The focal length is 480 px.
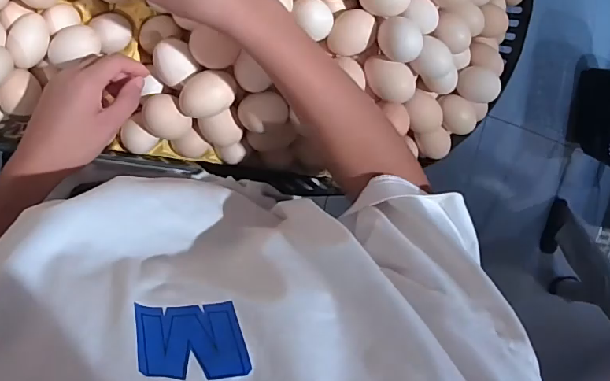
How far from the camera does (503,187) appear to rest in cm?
198.1

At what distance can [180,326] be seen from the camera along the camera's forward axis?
223 mm

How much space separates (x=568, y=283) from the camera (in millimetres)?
2217

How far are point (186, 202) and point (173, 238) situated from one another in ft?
0.109

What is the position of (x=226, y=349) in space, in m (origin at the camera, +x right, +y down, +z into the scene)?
(-0.035, 0.075, 0.218)

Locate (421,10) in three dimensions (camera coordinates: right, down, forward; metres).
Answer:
(0.121, -0.174, 0.444)

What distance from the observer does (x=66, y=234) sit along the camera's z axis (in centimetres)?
24.1

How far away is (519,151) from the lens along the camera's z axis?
1939 mm

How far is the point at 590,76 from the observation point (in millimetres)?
1794

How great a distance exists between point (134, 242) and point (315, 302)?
0.115m

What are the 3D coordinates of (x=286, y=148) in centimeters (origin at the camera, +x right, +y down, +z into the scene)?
(-1.9, -4.5, 51.1)

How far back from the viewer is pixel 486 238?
2.124 metres

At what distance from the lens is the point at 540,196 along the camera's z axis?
206.2 cm

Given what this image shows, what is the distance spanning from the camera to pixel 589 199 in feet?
6.972
